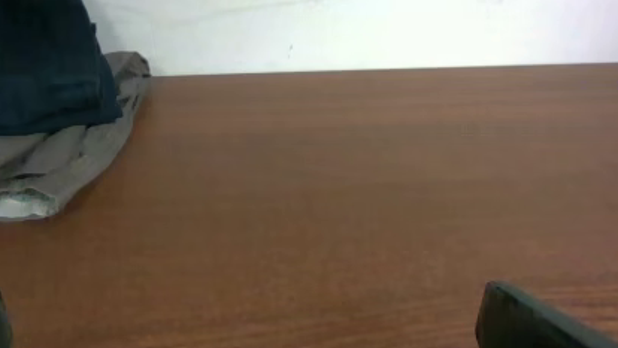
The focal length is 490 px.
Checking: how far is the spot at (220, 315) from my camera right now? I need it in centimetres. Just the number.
30.0
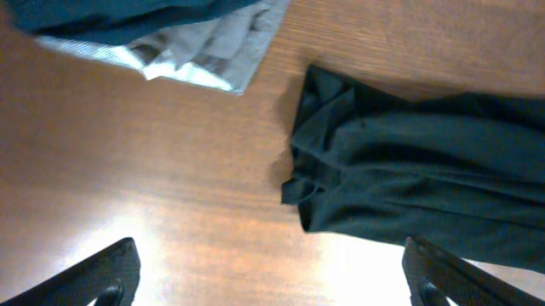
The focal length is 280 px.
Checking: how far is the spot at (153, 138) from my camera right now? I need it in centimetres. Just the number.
31.7
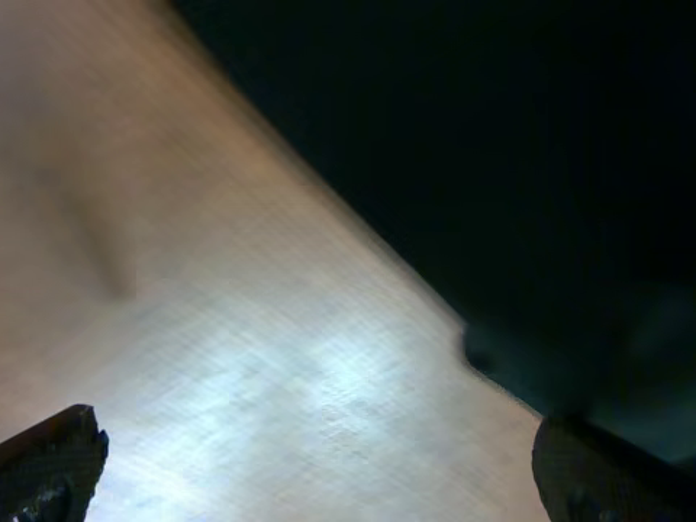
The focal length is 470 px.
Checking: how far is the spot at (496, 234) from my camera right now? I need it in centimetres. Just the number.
11.4
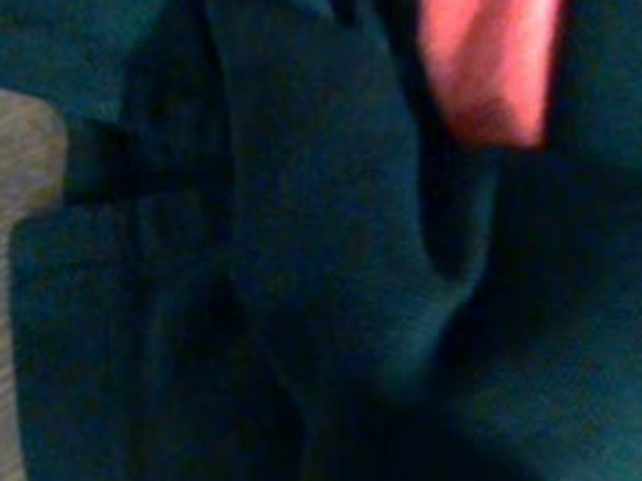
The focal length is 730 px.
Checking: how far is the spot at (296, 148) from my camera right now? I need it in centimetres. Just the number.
9.7
